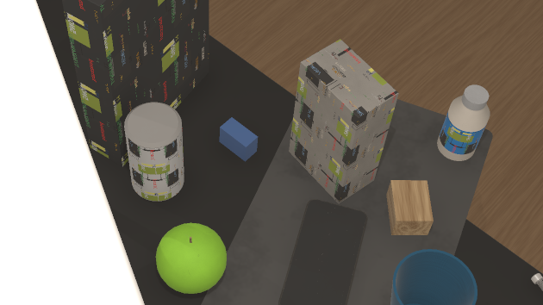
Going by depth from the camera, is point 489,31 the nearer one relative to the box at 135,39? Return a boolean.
False

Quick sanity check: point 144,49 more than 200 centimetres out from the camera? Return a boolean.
False

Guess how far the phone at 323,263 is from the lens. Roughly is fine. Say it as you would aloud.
One hundred five centimetres.

